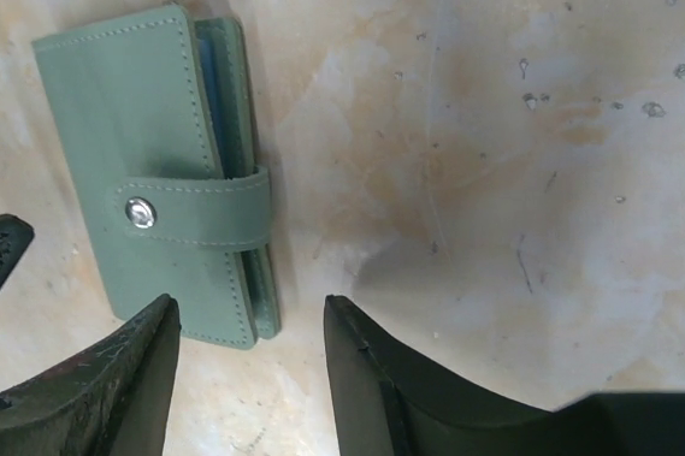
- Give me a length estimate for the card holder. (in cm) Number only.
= 10.4
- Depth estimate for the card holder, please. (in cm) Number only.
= 14.5
